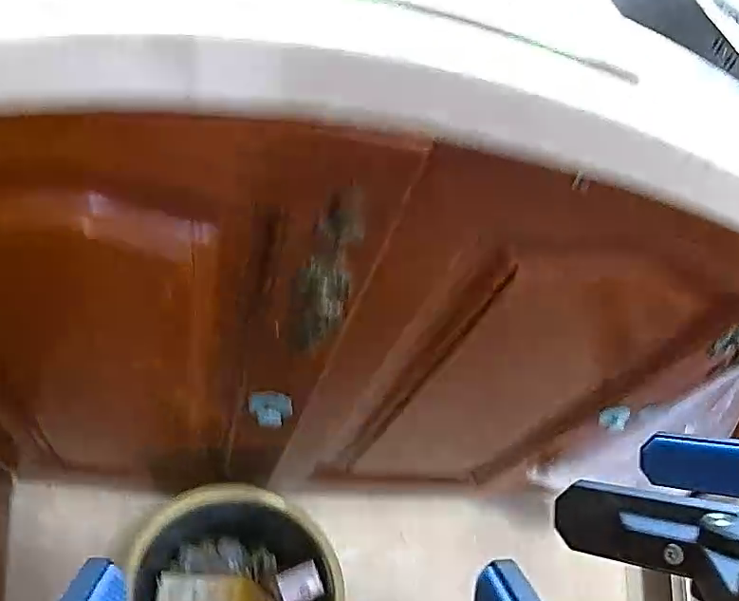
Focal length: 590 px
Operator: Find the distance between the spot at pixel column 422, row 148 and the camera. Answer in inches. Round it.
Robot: Looks like 10 in.
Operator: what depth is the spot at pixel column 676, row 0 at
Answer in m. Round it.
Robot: The depth is 0.55 m.
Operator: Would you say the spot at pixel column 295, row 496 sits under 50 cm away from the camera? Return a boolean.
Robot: false
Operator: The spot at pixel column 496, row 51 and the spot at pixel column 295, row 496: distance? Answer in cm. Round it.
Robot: That's roughly 77 cm.
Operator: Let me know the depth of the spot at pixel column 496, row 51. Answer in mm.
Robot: It's 221 mm away.
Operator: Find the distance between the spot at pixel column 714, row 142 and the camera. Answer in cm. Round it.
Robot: Somewhere near 25 cm.
